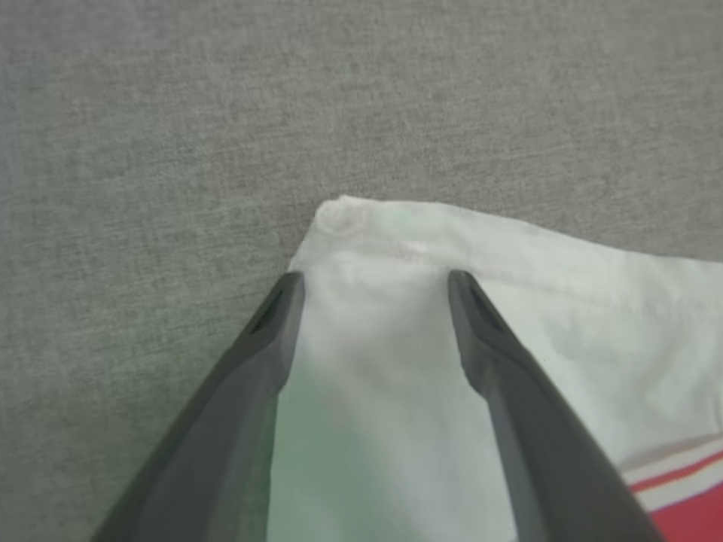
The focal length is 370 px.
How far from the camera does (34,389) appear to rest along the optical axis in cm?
9.4

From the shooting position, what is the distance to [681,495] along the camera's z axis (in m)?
0.108

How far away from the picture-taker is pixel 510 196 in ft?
0.350

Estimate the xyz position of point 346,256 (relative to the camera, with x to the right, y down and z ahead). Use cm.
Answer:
(-0.4, -0.4, 10.4)

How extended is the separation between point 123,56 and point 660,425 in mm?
191

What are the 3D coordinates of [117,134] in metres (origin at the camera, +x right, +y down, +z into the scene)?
(-0.066, -0.037, 0.096)

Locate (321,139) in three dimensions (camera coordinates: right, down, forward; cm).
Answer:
(-1.1, -3.7, 10.1)

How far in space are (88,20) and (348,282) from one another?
0.338 ft

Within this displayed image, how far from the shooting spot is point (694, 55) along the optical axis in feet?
0.380

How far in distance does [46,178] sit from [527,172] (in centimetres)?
13.4

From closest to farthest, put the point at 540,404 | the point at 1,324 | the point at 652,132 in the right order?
the point at 540,404 < the point at 1,324 < the point at 652,132

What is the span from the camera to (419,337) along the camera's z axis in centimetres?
10.5

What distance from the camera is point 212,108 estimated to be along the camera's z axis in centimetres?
9.8

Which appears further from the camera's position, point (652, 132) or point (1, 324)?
point (652, 132)

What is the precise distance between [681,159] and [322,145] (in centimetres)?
11.5

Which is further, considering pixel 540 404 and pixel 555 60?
pixel 555 60

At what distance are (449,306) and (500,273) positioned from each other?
0.019 m

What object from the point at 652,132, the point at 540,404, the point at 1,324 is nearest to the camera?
the point at 540,404

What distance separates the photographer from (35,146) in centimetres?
9.3

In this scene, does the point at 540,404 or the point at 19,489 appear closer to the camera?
the point at 540,404

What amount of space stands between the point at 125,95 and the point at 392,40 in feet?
0.250

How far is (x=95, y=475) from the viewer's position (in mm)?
96

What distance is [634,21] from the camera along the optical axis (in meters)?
0.113
